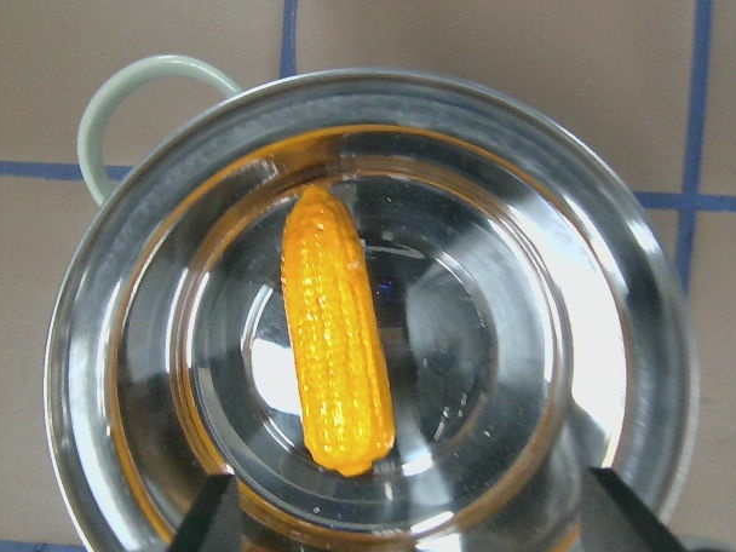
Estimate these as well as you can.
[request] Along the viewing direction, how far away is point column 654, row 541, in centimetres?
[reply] 11.0 cm.
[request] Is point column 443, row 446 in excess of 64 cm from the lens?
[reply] no
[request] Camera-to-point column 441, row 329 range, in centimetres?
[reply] Estimated at 31.4 cm.
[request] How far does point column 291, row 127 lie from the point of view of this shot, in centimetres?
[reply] 22.3 cm or so.
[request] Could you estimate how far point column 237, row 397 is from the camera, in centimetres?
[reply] 30.6 cm.
